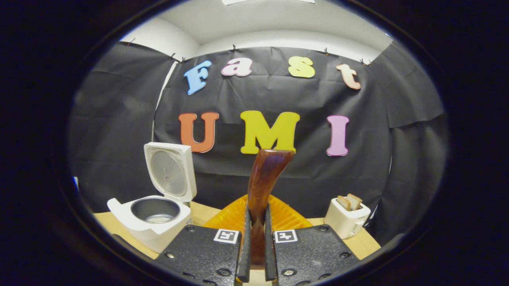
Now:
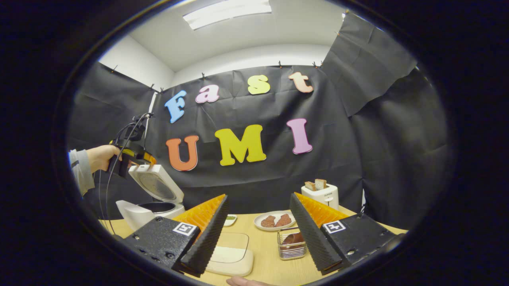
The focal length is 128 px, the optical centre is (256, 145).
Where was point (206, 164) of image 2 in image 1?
[223, 149]
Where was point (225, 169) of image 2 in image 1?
[245, 158]
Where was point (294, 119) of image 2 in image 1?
[337, 115]
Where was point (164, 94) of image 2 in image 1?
[186, 63]
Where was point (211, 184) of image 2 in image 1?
[226, 173]
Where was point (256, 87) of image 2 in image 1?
[299, 69]
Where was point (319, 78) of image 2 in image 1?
[367, 77]
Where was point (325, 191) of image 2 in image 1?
[360, 214]
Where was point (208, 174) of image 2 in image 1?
[224, 160]
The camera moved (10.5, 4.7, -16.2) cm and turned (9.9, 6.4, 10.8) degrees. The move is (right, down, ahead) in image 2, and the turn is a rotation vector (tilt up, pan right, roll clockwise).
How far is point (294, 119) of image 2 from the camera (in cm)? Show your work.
In image 1: (337, 115)
Lens distortion: too large to triangulate
Depth by eye ≈ 94.0 cm
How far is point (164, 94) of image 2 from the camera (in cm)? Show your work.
In image 1: (186, 63)
Lens distortion: too large to triangulate
Depth by eye ≈ 107.0 cm
